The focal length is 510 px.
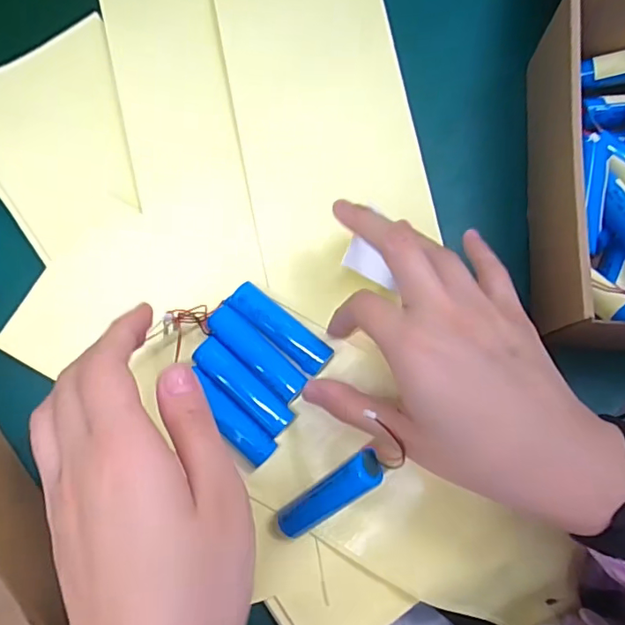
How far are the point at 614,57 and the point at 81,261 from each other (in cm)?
35.3

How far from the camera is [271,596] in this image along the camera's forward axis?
10.88 inches

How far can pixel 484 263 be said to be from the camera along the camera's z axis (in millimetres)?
273

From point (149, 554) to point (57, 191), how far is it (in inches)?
9.34

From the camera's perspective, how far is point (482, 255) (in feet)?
0.91

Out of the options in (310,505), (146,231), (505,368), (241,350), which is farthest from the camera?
(146,231)

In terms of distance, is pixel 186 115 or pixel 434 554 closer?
pixel 434 554

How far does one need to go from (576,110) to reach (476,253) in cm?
9.1

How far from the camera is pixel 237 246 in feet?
1.05

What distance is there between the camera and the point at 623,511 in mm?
200

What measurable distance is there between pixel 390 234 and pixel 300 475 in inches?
5.72

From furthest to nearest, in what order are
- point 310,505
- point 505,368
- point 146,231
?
point 146,231 → point 310,505 → point 505,368

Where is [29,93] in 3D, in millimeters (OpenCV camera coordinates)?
(-176, -136, 335)

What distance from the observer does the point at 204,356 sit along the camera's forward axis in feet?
0.95

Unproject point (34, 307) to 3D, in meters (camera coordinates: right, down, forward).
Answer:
(-0.160, -0.003, 0.304)

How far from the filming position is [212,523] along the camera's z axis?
0.586ft

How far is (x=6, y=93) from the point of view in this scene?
335 mm

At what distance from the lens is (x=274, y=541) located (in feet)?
0.93

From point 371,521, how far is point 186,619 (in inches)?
5.49

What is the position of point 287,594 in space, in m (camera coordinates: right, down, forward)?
(-0.013, 0.156, 0.277)

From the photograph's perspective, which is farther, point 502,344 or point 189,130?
point 189,130

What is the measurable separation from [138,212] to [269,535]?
0.680 feet
